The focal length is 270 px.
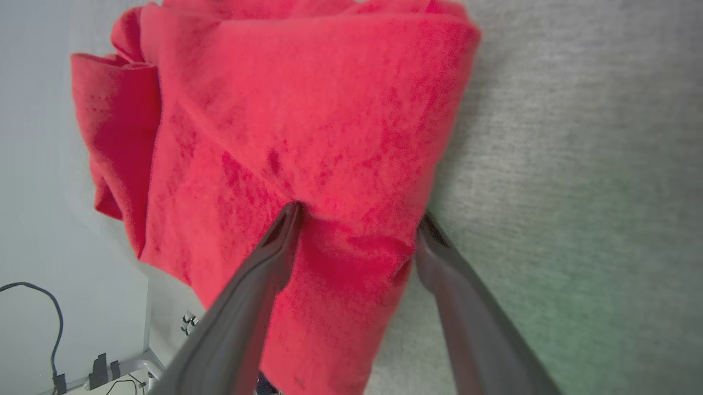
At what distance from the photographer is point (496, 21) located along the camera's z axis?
7.8cm

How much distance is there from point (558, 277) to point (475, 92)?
61 mm

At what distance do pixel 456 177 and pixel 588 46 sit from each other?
0.05 metres

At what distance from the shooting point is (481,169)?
84mm

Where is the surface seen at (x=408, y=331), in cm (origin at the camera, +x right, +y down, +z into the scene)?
(2.3, 5.3, 10.5)

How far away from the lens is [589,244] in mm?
73

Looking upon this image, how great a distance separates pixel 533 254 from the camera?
0.08 metres

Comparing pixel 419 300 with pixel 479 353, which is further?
pixel 419 300

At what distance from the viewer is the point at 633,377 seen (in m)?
0.07

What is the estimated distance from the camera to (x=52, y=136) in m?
0.39

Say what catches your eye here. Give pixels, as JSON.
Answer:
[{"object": "garment", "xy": [308, 137]}, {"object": "cable", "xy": [49, 294]}]

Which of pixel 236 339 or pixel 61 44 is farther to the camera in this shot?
pixel 61 44

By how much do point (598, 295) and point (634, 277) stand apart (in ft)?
0.03

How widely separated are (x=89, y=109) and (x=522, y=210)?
0.23 meters

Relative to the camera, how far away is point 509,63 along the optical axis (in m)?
0.08

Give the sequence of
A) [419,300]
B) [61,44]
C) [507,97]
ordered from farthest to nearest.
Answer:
[61,44] > [419,300] > [507,97]

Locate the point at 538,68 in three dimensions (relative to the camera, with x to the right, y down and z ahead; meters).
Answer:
(0.054, -0.036, 0.074)

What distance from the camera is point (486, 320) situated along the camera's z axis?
62 mm
